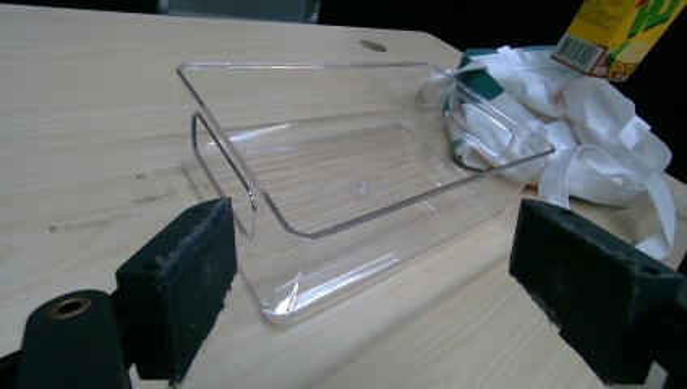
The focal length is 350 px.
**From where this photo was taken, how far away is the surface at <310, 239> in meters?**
About 0.156 m.

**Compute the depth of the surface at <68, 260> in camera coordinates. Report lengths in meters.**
About 0.195 m.

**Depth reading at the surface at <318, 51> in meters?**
About 0.520 m.

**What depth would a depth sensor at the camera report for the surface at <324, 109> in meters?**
About 0.363 m.

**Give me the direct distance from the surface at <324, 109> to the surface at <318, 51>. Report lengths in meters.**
About 0.202 m.

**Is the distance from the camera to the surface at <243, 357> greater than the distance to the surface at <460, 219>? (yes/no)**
No.

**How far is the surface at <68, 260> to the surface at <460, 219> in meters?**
About 0.261 m.

